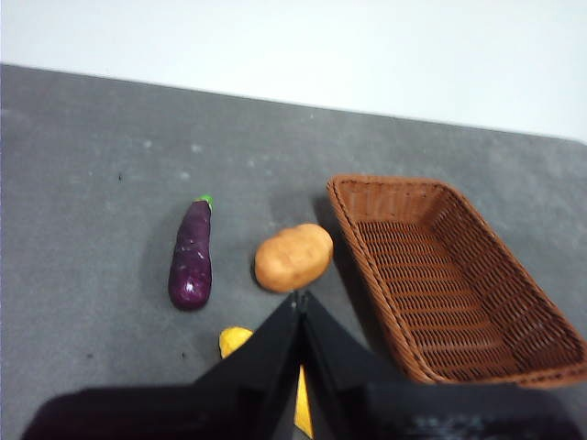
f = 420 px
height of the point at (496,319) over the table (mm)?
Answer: It's 16 mm up.
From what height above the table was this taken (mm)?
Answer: The camera is at 335 mm.
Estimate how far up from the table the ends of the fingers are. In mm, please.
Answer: The tips are 233 mm up.
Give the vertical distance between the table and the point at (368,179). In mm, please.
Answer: It's 61 mm up.
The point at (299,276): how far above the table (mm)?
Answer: Its height is 36 mm.
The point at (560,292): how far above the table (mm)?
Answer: It's 0 mm up.
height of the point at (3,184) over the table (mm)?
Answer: Its height is 0 mm.
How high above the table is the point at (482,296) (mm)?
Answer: It's 16 mm up.
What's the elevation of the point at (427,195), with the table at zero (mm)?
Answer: It's 47 mm up.
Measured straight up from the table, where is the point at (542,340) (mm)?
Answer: It's 40 mm up.
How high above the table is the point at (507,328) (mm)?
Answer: It's 19 mm up.
